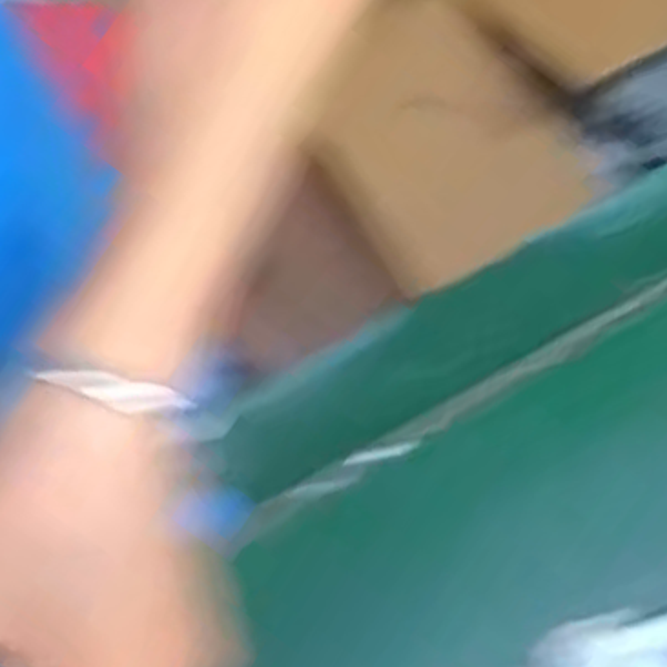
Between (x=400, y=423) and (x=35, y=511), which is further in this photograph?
(x=400, y=423)

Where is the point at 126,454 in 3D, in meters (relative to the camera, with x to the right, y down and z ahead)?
(-0.046, 0.027, 0.266)

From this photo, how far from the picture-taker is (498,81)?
982mm

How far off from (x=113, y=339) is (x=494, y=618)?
28.5 centimetres

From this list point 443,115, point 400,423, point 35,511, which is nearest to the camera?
point 35,511

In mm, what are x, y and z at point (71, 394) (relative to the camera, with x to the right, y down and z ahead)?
(-58, 13, 264)

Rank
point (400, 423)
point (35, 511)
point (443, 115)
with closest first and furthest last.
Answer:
point (35, 511) < point (400, 423) < point (443, 115)

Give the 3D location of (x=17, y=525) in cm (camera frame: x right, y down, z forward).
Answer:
(-6.8, 4.1, 25.5)

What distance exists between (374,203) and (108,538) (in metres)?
0.731

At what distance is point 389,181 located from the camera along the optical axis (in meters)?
0.974

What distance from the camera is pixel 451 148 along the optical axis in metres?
0.979

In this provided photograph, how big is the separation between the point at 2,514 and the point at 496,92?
0.791 metres

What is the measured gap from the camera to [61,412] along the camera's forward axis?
262 mm

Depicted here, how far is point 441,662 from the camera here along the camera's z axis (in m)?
0.493

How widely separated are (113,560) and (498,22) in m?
0.806

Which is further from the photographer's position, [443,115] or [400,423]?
[443,115]

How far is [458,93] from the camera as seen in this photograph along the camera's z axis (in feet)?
3.229

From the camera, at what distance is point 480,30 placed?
98.4 centimetres

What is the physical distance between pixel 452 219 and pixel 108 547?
0.737 meters

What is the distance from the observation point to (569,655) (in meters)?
0.490

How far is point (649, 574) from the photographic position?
510mm
